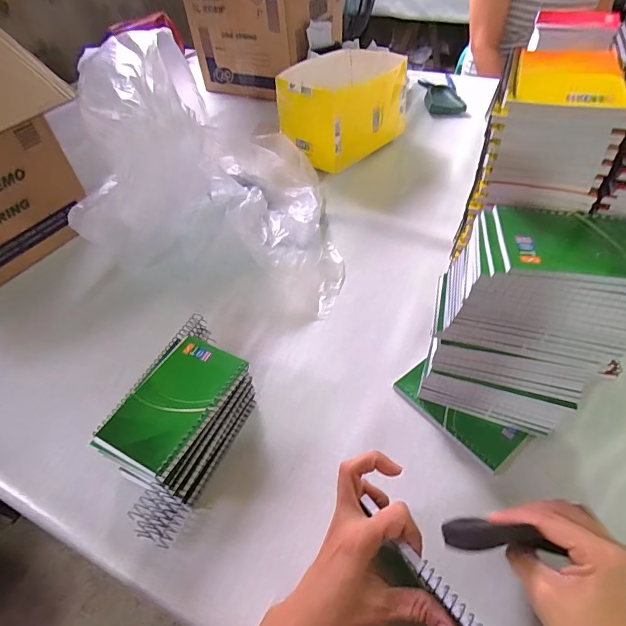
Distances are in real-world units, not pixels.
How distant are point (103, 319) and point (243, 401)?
0.262 meters

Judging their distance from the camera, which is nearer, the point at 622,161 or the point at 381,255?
the point at 622,161

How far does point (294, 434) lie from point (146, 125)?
0.368 m

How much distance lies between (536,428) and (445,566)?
6.50 inches

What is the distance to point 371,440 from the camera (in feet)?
1.379

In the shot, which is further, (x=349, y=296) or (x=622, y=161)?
(x=349, y=296)

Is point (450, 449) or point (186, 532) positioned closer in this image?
point (186, 532)

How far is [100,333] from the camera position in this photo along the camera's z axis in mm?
543

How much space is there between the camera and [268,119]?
38.44 inches

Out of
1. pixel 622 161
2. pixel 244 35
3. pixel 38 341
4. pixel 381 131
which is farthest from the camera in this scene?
pixel 244 35

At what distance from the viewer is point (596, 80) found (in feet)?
1.005

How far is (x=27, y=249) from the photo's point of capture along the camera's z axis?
0.613 meters

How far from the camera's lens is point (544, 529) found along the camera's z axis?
276 mm

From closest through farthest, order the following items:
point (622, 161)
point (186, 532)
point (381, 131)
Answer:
point (622, 161) → point (186, 532) → point (381, 131)

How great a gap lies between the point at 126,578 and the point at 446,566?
27.1 centimetres

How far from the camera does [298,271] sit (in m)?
0.551

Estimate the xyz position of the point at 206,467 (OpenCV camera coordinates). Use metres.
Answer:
(-0.104, 0.151, 0.392)

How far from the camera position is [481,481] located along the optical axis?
1.251 ft

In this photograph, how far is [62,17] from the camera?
1169mm

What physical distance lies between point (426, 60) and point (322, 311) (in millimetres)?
2186

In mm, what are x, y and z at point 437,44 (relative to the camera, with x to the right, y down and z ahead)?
(644, -1384, 2067)

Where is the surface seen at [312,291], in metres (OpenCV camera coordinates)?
(0.000, -0.030, 0.554)

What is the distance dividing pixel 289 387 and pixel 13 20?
1.274m
